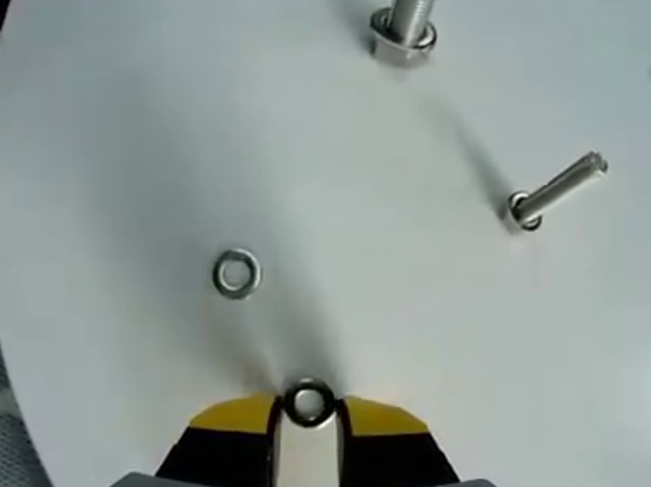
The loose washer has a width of 0.019m.
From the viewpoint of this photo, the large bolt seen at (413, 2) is 0.125m away.
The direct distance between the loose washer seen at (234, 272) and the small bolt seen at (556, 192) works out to 0.130m.
